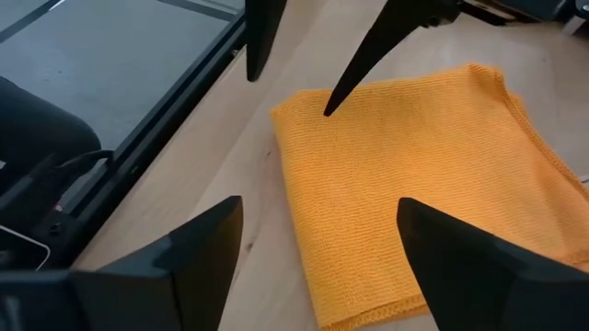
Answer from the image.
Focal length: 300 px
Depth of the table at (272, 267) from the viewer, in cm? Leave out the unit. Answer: 18.1
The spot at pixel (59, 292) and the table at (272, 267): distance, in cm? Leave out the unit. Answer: 15.5
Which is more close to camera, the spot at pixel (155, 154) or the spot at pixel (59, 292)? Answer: spot at pixel (59, 292)
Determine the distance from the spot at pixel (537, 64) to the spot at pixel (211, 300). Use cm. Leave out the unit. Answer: 35.9
